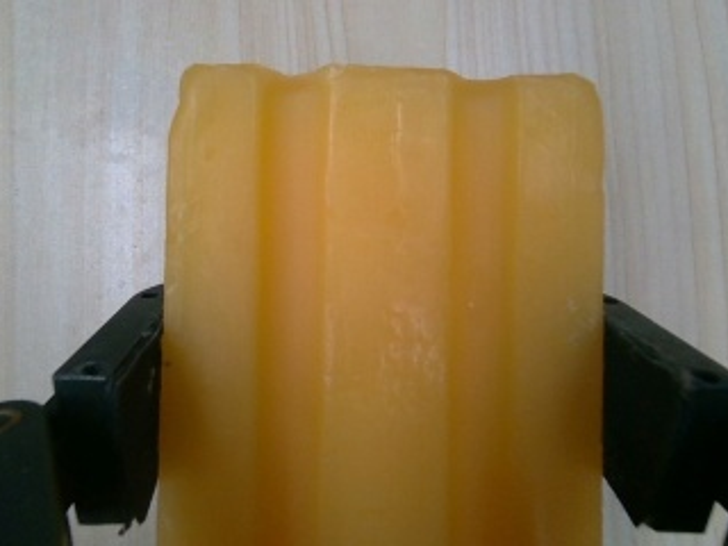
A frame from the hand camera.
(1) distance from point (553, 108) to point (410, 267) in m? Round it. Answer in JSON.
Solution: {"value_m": 0.03}
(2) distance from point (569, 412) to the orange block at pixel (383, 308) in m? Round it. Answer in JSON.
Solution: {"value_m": 0.03}
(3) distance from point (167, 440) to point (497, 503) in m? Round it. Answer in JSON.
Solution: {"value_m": 0.05}
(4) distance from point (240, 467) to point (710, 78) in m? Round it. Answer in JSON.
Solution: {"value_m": 0.21}
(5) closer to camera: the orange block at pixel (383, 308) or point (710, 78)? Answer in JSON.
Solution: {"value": "orange block at pixel (383, 308)"}
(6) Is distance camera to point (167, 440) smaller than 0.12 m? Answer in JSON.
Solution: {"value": true}
